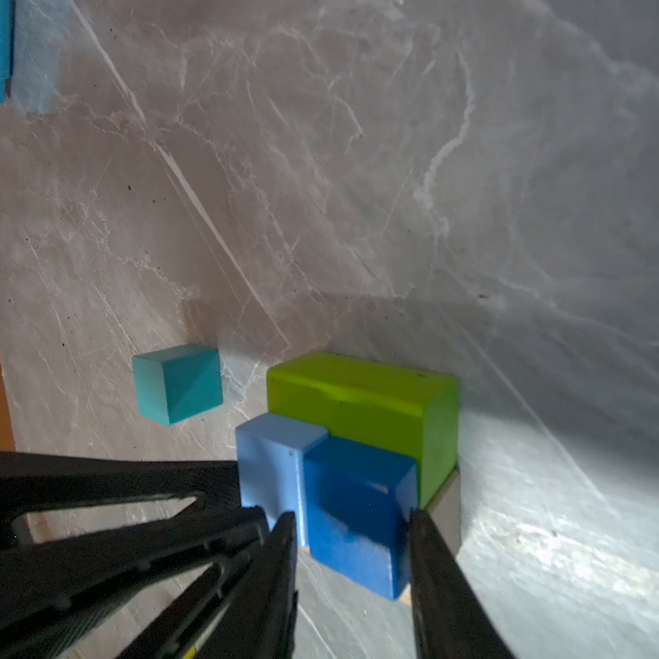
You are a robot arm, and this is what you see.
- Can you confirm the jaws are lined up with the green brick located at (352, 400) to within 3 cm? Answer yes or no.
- yes
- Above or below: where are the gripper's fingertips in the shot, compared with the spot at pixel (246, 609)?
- above
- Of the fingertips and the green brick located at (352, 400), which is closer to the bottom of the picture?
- the fingertips
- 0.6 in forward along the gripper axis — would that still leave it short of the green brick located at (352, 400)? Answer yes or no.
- yes
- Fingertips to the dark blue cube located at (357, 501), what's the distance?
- ~7 mm
